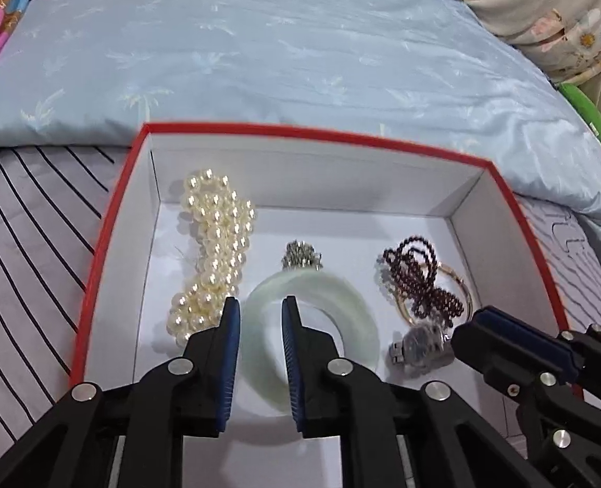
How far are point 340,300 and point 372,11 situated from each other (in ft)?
1.814

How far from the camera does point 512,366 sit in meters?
0.095

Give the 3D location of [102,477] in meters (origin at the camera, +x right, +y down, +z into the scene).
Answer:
(-0.041, 0.054, 0.047)

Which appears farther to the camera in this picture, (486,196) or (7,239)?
(486,196)

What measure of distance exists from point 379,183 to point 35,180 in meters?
0.250

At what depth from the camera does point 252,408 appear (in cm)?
14.2

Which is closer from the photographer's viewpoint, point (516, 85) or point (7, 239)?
point (7, 239)

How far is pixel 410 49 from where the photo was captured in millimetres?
371

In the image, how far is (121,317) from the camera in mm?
123

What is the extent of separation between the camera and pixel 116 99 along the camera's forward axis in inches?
7.46

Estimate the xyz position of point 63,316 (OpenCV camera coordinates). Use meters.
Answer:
(-0.127, 0.042, 0.136)

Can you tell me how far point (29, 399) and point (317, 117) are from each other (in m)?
0.258

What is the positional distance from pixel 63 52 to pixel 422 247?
1.237 feet

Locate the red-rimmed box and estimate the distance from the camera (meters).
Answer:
[109,217], 0.112 meters

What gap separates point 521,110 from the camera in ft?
1.234

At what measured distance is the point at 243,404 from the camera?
142 millimetres

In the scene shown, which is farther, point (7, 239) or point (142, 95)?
point (142, 95)

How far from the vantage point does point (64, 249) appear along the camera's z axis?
157 millimetres
